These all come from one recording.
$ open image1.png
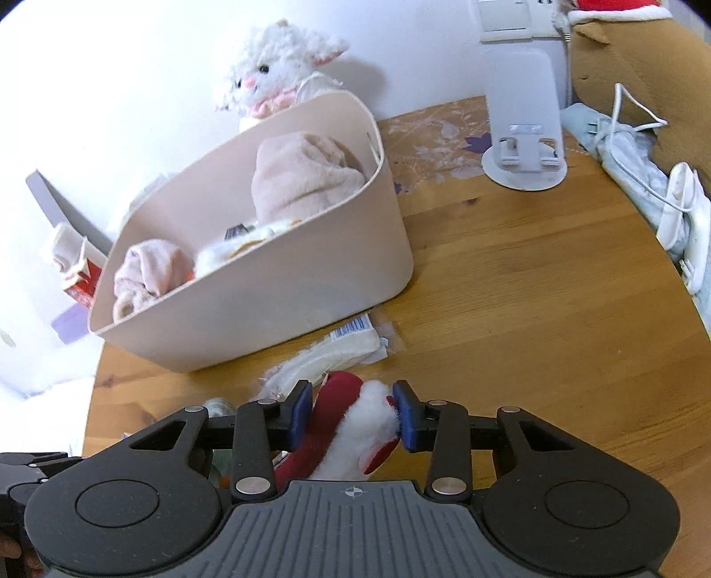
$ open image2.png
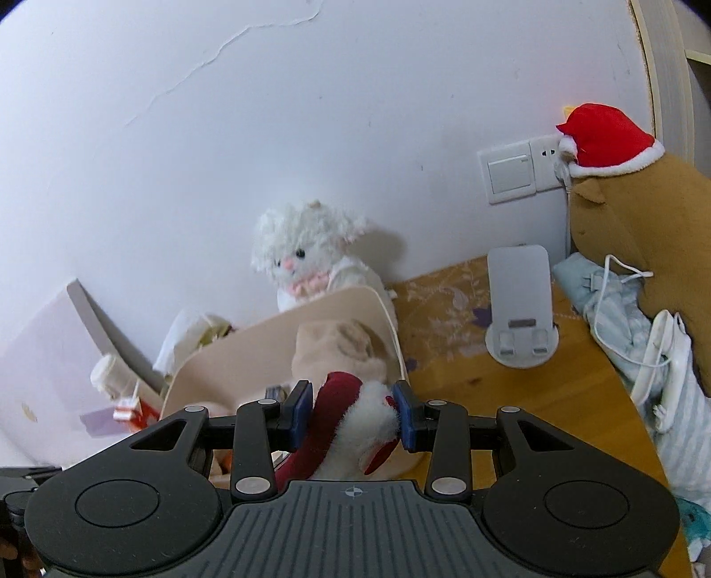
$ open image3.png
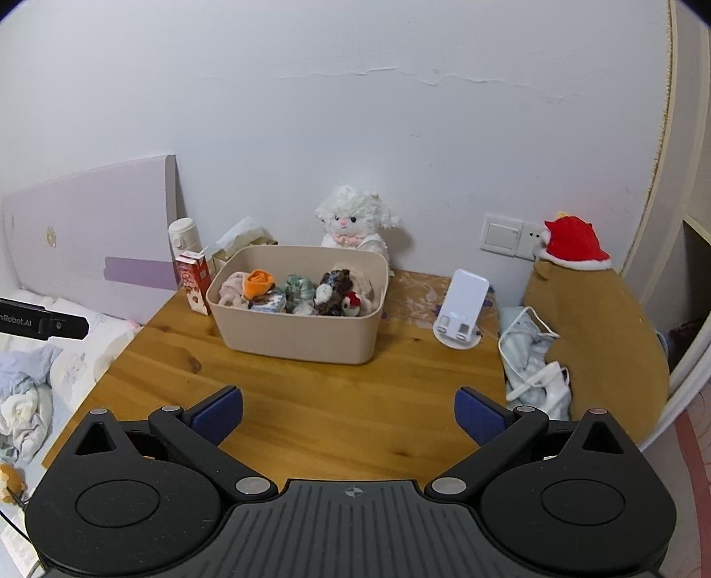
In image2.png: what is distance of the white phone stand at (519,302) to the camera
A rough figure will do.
308 mm
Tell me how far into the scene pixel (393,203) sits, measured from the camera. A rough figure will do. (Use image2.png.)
460 mm
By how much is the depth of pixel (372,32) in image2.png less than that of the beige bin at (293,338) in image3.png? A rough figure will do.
205 mm
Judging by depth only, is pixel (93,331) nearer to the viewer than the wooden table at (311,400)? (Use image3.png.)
nope
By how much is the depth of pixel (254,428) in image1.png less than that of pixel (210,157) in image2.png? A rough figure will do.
288 mm
